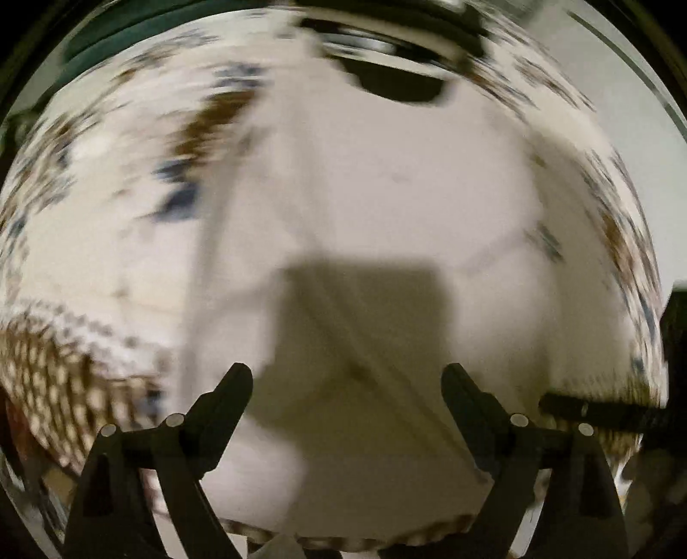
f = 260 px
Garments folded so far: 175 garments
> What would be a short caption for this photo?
Gripper above a pale shirt on patterned fabric
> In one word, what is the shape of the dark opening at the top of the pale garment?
Curved
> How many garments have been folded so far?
175 garments
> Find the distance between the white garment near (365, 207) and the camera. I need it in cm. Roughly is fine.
Around 20 centimeters.
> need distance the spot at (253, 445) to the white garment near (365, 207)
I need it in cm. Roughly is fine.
Around 20 centimeters.
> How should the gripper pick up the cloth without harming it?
Pinch an edge gently and lift slowly
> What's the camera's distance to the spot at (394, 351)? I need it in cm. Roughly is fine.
Around 19 centimeters.
